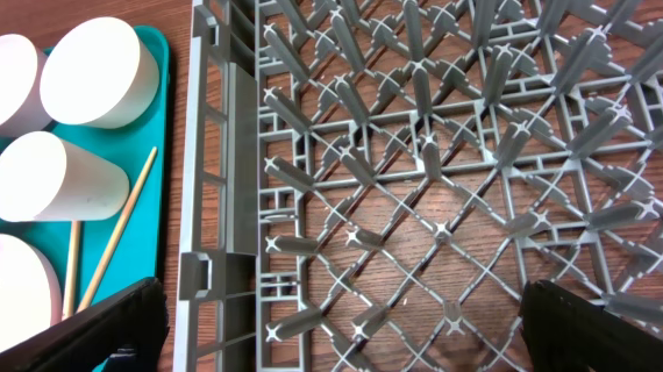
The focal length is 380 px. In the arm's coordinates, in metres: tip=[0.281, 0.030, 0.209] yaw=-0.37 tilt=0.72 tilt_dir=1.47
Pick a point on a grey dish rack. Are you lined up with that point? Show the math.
Grey dish rack: at (646, 102)
Where the gripper would land if lowered straight down: (406, 274)
Offset right in the image ~ 0.181 m
Offset up in the image ~ 0.124 m
Image right, in the arm's axes = (cos(yaw), sin(yaw)) = (cos(-0.37), sin(-0.37)) = (0.932, -0.362)
Image up, in the arm's axes = (-sin(yaw), cos(yaw)) = (0.362, 0.932)
Move = offset right * image right + offset up * image up = 0.181 * (0.932, -0.362) + 0.124 * (0.362, 0.932) = (0.214, 0.050) m
Target = tip + move = (0.281, 0.030) + (0.214, 0.050) = (0.495, 0.080) m
Length of the move = sqrt(0.214**2 + 0.050**2) = 0.220 m
Lined up (within 0.02 m)? 0.220 >= 0.02, so no
